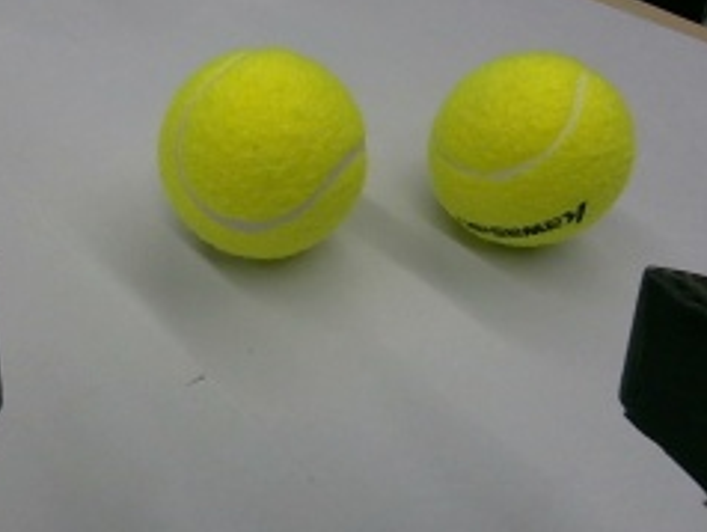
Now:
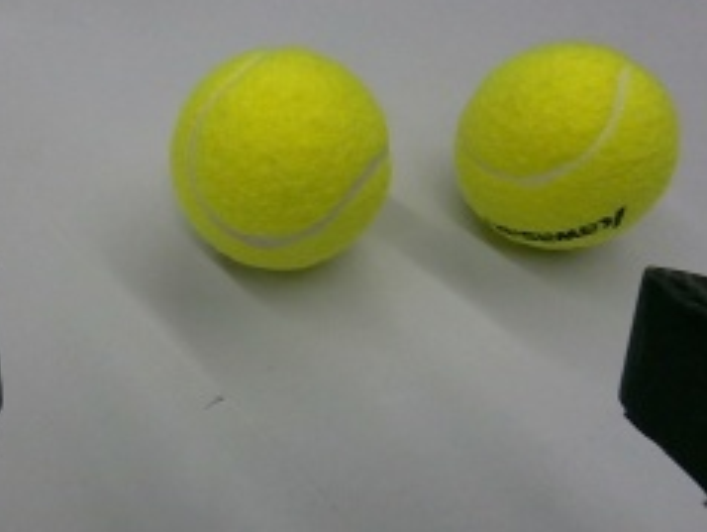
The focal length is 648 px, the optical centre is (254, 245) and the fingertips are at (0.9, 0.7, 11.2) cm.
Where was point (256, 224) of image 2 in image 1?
[239, 207]
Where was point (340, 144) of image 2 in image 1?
[319, 132]
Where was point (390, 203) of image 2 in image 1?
[367, 200]
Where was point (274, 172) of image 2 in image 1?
[256, 157]
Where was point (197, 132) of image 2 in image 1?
[184, 121]
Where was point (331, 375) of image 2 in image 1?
[310, 359]
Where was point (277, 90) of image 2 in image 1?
[261, 82]
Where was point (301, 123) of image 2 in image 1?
[282, 112]
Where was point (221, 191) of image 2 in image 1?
[205, 175]
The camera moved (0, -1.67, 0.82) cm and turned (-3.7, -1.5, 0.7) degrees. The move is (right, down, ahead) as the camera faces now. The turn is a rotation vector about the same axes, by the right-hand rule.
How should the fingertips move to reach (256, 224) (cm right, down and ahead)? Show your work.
In image 1: (239, 207)
Lens distortion: small
Without the rotation = (239, 207) rotated by (3.7, 1.5, -0.7) degrees = (255, 165)
Disparity in y = 165 - 224 = -59 px
Pixels from centre = 165 - 245 = -80 px
Depth = (focal length * move down - pixels from centre * move ahead) / disparity = (648 * (-1.67) - (-80) * 0.82) / (-59) = (-1082.16 - (-65.6)) / (-59) = -1016.56 / (-59) = 17.2 cm
Right of the camera = (x - centre x) * depth / focal length = (256 - 254) * 17.2 / 648 = 0.1 cm
Down from the camera = (y - centre y) * depth / focal length = (224 - 245) * 17.2 / 648 = -0.6 cm
From the fingertips = (right, down, depth) - fingertips = (0.1, -0.6, 17.2) - (0.9, 0.7, 11.2) = (-0.8, -1.3, 6.0) cm
If I closed now, would that point be between the fingertips? no
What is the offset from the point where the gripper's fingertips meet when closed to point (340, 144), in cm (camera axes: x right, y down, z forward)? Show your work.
In image 1: (319, 132)
Lens distortion: small
Without the rotation = (319, 132) rotated by (3.7, 1.5, -0.7) degrees = (336, 87)
Disparity in y = 87 - 144 = -57 px
Pixels from centre = 87 - 245 = -158 px
Depth = (focal length * move down - pixels from centre * move ahead) / disparity = (648 * (-1.67) - (-158) * 0.82) / (-57) = (-1082.16 - (-129.56)) / (-57) = -952.6 / (-57) = 16.7 cm
Right of the camera = (x - centre x) * depth / focal length = (340 - 254) * 16.7 / 648 = 2.2 cm
Down from the camera = (y - centre y) * depth / focal length = (144 - 245) * 16.7 / 648 = -2.6 cm
From the fingertips = (right, down, depth) - fingertips = (2.2, -2.6, 16.7) - (0.9, 0.7, 11.2) = (1.3, -3.3, 5.5) cm
If I closed now, would that point be between the fingertips? no
